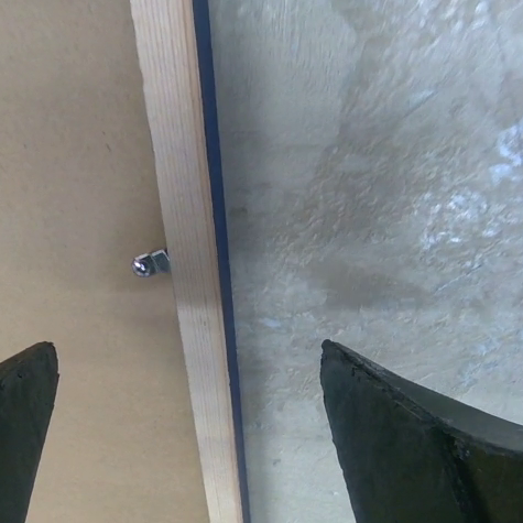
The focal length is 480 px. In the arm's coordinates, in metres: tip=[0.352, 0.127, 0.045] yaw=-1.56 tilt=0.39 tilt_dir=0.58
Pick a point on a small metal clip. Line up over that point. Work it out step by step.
Small metal clip: at (151, 264)
Where the gripper would land: (193, 340)
Gap right in the image ≈ -0.019 m
Gap up in the image ≈ 0.017 m
Image right, in the arm's axes = (cos(yaw), sin(yaw)) = (cos(-1.56), sin(-1.56)) = (0.011, -1.000)
Image up, in the arm's axes = (-sin(yaw), cos(yaw)) = (1.000, 0.011)
Move = gap right * image right + gap up * image up = -0.019 * (0.011, -1.000) + 0.017 * (1.000, 0.011) = (0.017, 0.019) m
New position = tip + move = (0.352, 0.127) + (0.017, 0.019) = (0.369, 0.146) m
Length of the move = sqrt(0.017^2 + 0.019^2) = 0.025 m
Lined up before moving (within 0.02 m)? 0.025 >= 0.02, so no
